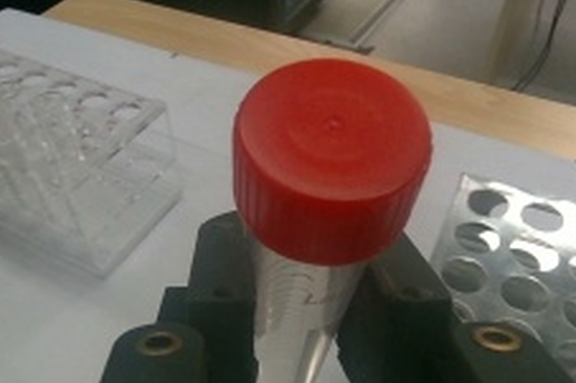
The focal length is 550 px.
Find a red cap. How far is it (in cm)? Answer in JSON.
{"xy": [333, 133], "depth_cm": 4.9}
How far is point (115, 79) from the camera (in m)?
0.454
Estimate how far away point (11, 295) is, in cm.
31.3
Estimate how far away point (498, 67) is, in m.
1.572
